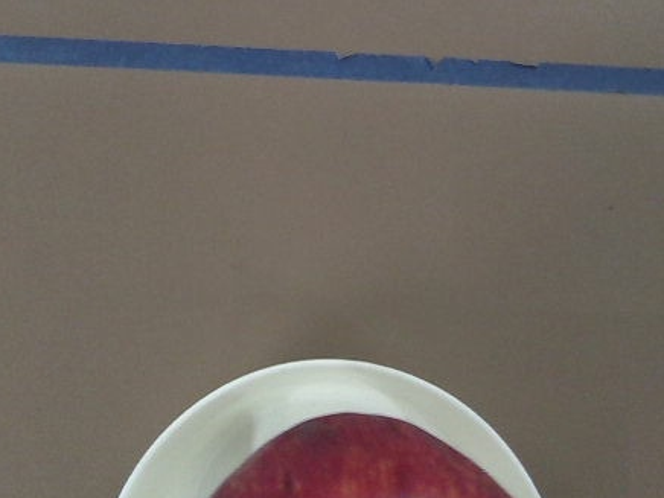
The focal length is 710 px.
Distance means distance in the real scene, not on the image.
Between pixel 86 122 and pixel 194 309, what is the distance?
2.91 inches

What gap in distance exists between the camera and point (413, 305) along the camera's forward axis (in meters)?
0.238

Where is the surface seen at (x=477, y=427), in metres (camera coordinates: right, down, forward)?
(0.041, 0.050, 0.204)

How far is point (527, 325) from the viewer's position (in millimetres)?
240

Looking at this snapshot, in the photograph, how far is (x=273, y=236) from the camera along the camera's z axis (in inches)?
9.35

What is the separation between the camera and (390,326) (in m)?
0.237

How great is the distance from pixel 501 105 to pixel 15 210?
6.66 inches

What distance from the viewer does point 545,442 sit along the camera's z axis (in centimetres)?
23.6

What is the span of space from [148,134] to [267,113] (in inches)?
1.62

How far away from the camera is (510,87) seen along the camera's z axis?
246 mm

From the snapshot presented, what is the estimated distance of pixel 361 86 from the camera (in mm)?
243

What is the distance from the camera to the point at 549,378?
0.782 feet

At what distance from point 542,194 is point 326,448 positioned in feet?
0.391

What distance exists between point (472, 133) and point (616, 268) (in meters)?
0.066

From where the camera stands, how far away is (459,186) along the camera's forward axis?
0.795 feet

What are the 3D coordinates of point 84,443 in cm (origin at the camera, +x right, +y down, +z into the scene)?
(-8.0, 6.3, 22.9)

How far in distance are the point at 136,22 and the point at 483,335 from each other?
16.0cm

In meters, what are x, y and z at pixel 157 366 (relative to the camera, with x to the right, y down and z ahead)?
(-0.057, 0.039, 0.232)
